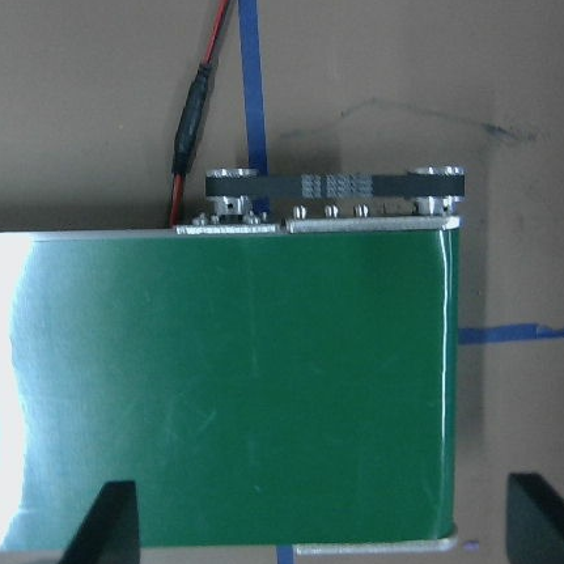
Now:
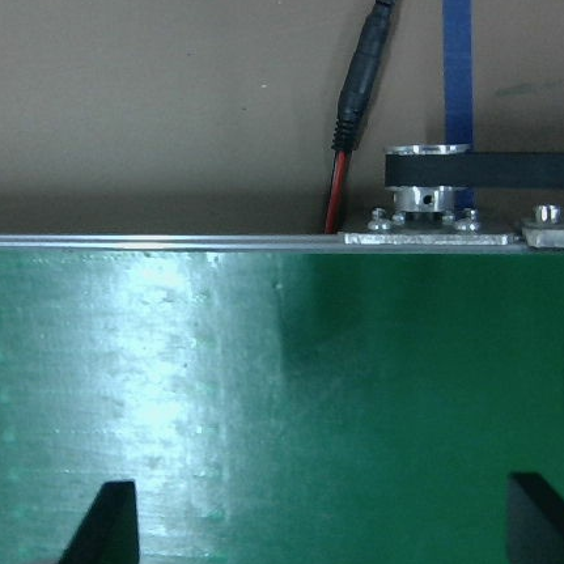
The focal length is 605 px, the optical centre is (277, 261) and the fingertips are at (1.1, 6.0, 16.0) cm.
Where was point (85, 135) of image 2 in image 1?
out of view
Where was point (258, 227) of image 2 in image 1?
[118, 227]
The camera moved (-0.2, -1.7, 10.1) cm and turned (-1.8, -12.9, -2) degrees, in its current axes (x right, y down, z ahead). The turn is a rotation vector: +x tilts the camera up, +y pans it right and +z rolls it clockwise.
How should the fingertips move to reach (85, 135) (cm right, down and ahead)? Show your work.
In image 1: out of view, so can't triangulate
Depth ≈ 26.0 cm
Right of the camera = (x − centre x) × depth ÷ focal length = (85 − 277) × 26.0 ÷ 605 = -8.3 cm
Down from the camera = (y − centre y) × depth ÷ focal length = (135 − 261) × 26.0 ÷ 605 = -5.4 cm
Offset = (right, down, depth) − fingertips = (-8.3, -5.4, 26.0) − (1.1, 6.0, 16.0) = (-9.4, -11.4, 10.0) cm
Between the fingers? no
